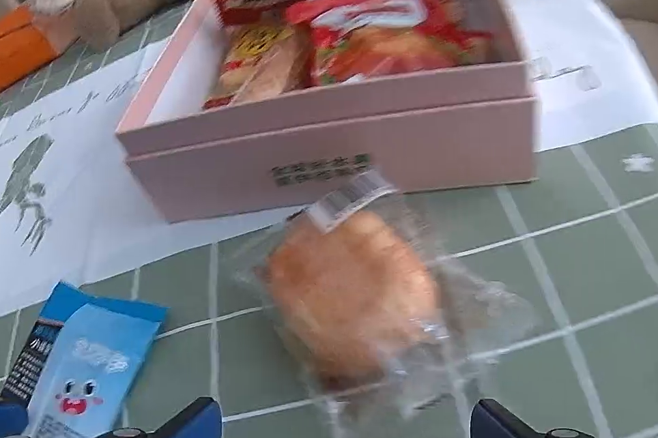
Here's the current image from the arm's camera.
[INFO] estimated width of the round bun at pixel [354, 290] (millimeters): 53
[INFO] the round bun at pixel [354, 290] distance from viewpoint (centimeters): 18.3
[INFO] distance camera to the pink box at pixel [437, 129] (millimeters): 208
